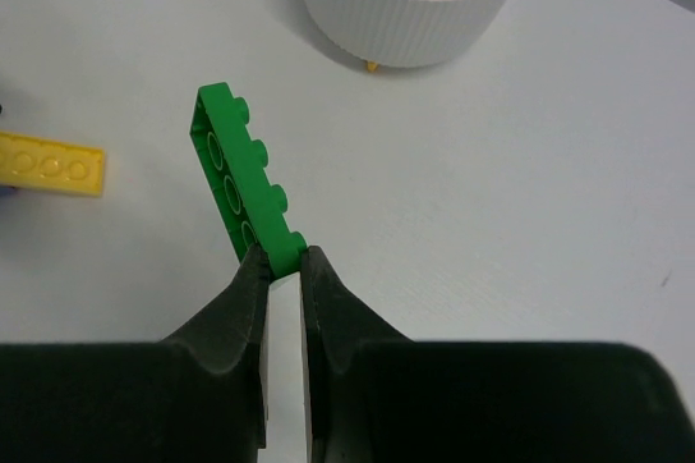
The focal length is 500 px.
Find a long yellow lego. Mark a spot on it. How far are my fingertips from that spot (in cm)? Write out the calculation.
Where the fingertips would meet: at (285, 260), depth ≈ 14.9 cm
Long yellow lego: at (12, 159), depth ≈ 30.5 cm
Ahead = object depth - fingertip depth = 30.5 - 14.9 = 15.6 cm
Right of the fingertips ≈ -17.0 cm
Down from the fingertips ≈ -3.7 cm
Straight-line distance = √(ahead² + right² + down²) = √(15.6² + (-17.0)² + (-3.7)²) = 23.4 cm
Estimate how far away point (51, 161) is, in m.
0.317
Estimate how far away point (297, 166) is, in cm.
34.3
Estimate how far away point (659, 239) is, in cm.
33.1
